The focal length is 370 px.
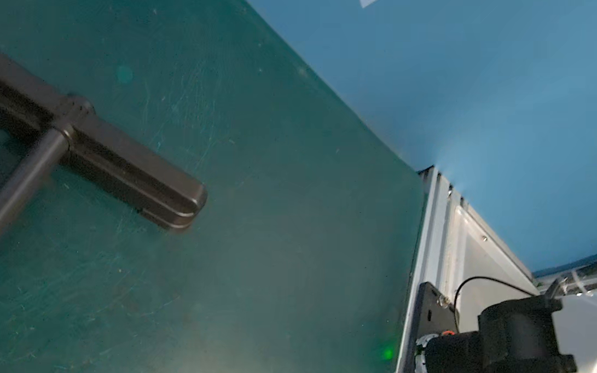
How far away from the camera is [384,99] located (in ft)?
1.98

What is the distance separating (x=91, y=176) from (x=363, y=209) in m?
0.32

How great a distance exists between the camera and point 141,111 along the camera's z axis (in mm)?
330

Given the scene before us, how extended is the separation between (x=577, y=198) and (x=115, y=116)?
2.207 feet

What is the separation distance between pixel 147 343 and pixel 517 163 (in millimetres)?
591

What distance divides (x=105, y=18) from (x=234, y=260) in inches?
9.86

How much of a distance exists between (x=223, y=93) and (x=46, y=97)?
0.19 meters

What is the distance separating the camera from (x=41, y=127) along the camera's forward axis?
0.24 meters

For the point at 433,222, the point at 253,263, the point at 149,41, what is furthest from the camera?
the point at 433,222

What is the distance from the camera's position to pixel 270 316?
1.077 feet

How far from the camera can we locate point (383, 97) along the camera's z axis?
60.3 centimetres

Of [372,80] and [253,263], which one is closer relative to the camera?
[253,263]

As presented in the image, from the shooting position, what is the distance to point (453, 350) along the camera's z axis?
39.2cm

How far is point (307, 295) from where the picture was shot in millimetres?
367

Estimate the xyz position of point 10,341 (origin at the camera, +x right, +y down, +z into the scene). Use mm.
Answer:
(-180, 90, 199)

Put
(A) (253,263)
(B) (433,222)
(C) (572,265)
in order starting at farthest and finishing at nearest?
(C) (572,265) → (B) (433,222) → (A) (253,263)

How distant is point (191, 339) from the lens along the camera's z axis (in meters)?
0.27

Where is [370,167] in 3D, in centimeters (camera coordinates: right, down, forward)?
(9.4, -2.0, 53.1)

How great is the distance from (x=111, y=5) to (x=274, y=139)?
20.8 centimetres

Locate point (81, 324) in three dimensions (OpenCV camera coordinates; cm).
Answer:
(-15.0, 8.9, 22.8)

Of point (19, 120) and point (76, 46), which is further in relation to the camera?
point (76, 46)

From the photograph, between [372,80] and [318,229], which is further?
[372,80]

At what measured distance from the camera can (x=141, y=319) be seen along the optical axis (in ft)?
0.84
